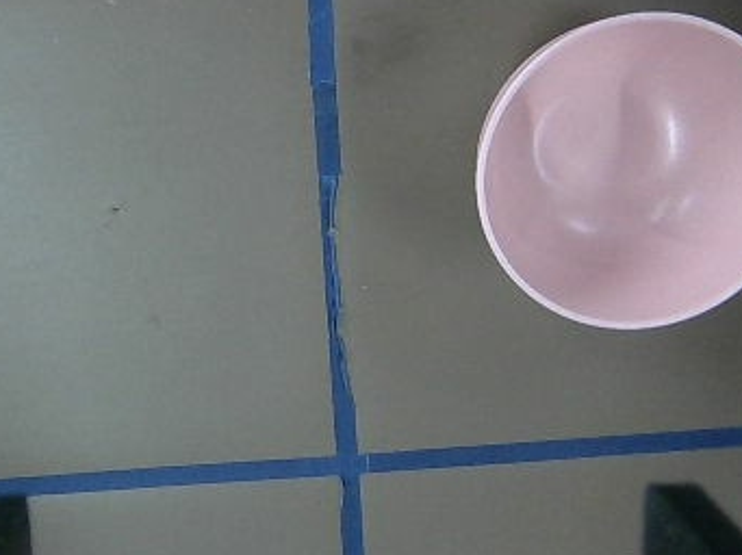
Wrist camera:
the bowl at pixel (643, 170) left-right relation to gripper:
Right.
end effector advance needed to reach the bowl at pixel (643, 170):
10 in.
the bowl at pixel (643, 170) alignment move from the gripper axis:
6 in right and 1 in up.
